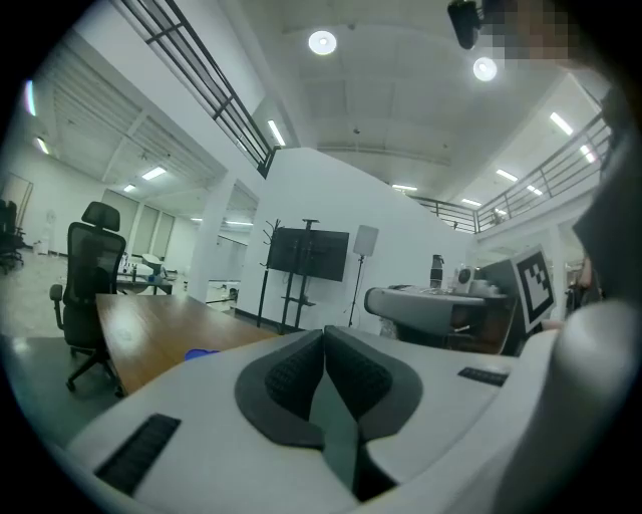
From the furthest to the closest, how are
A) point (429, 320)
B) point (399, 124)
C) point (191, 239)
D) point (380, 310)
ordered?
point (191, 239) → point (399, 124) → point (380, 310) → point (429, 320)

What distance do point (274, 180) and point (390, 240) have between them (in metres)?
2.473

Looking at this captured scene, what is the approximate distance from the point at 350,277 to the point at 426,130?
5.428 metres

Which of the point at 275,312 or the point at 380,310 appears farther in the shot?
the point at 275,312

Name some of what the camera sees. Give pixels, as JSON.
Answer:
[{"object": "blue lid", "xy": [201, 353]}]

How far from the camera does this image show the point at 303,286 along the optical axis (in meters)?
1.909

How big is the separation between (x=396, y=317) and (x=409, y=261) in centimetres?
247.6

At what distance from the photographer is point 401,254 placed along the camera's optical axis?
2.241 m

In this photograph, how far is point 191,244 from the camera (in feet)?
16.017

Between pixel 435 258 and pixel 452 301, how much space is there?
44.53 inches

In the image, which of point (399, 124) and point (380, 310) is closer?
point (380, 310)

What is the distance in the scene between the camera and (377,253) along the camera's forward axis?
228.8cm

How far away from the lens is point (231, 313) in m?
2.469

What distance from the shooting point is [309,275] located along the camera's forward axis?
6.651 ft

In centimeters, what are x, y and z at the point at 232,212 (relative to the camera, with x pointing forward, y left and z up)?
(434.1, 289.5, 141.3)

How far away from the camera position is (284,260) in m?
2.151

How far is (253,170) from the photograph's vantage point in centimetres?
235.4

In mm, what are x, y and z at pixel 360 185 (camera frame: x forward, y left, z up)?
(2493, -675, 1260)
